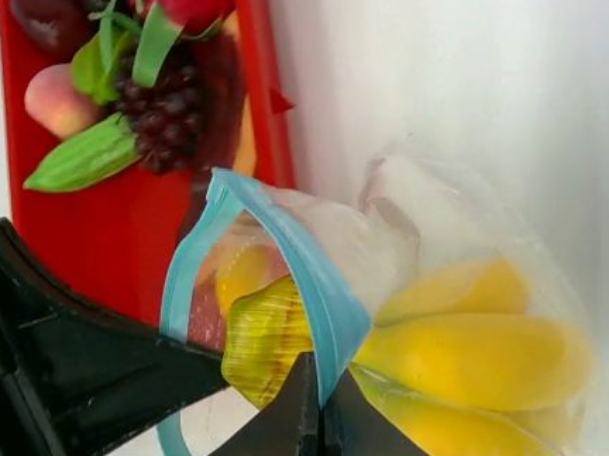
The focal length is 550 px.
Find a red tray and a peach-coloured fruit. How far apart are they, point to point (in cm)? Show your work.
Red tray: at (106, 237), depth: about 57.8 cm
Peach-coloured fruit: at (57, 106), depth: about 52.5 cm
Difference across the image: about 12.3 cm
Depth difference = 57.8 - 52.5 = 5.3 cm
Straight-line distance = sqrt(difference across the image^2 + depth difference^2) = sqrt(12.3^2 + 5.3^2) = 13.4 cm
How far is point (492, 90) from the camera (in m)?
0.420
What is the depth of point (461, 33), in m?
0.432
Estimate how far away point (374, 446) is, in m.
0.086
